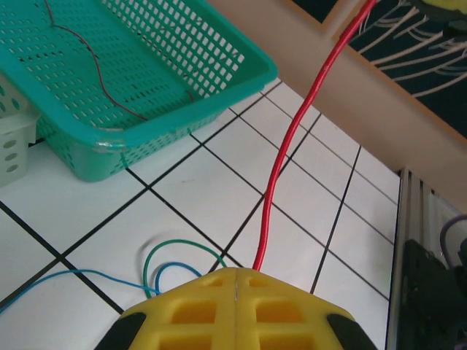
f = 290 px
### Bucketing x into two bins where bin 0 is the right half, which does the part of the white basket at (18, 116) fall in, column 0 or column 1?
Column 1

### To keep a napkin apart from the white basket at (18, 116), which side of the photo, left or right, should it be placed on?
Right

